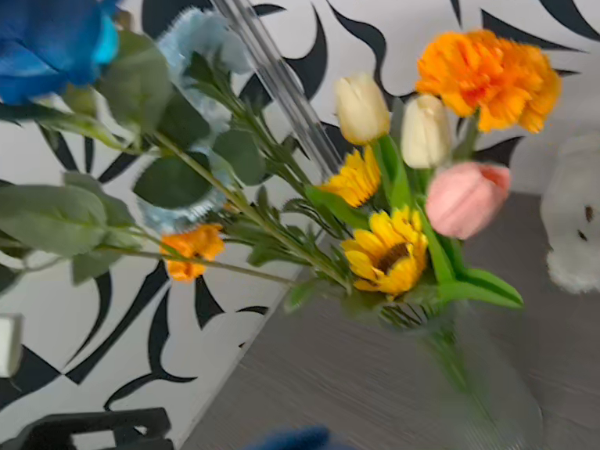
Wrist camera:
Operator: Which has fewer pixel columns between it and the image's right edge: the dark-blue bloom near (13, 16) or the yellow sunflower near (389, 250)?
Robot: The yellow sunflower.
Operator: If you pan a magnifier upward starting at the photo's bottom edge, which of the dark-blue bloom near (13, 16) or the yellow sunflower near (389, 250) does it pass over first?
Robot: The yellow sunflower.
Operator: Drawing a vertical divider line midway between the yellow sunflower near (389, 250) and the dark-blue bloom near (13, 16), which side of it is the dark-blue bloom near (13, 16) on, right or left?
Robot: Left.
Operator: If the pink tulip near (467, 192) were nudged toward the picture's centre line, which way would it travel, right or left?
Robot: Left.
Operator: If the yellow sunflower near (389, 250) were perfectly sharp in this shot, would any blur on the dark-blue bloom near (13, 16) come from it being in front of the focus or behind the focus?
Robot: In front of the focus.
